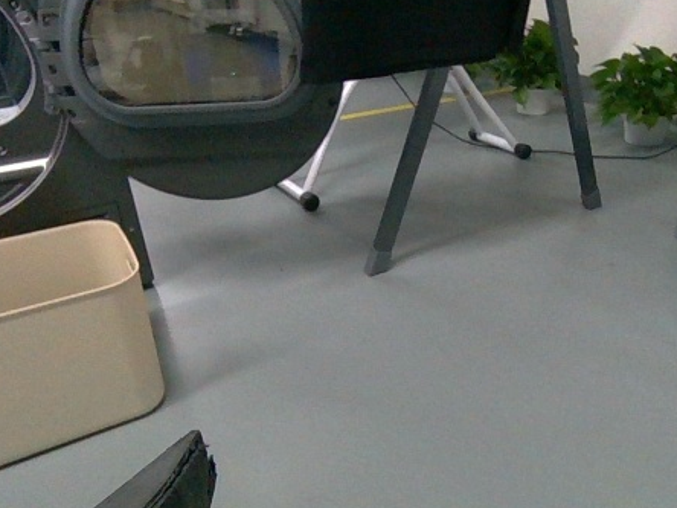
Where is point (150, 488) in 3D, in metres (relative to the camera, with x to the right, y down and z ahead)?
(-0.026, 0.033, 0.085)

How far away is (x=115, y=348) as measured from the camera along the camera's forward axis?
890 millimetres

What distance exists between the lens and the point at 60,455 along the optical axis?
882mm

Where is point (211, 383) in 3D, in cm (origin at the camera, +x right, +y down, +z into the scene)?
(-20.7, 21.4, 100.5)

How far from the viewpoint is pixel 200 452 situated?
0.100 metres

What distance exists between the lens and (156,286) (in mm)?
1317

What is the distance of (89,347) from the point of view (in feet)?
2.864

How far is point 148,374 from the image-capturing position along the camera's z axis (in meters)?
0.936

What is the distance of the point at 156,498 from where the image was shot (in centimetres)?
8.2

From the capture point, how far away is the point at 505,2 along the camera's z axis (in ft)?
4.031

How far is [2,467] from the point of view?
0.871m

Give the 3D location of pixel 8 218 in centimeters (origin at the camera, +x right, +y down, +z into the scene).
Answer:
(-56.0, -5.7, 109.6)
